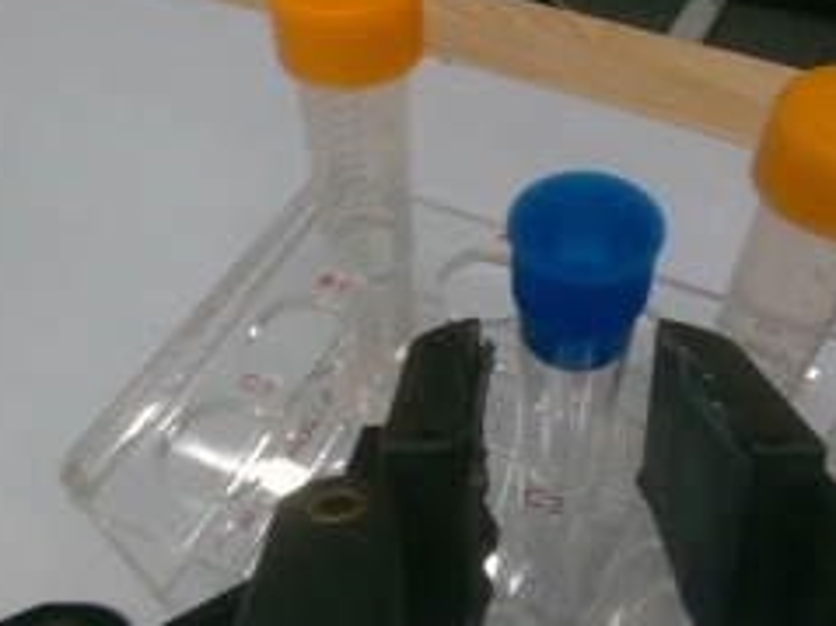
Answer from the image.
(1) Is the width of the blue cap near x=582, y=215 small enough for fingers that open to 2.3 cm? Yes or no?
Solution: yes
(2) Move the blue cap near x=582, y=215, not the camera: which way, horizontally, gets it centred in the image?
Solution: left
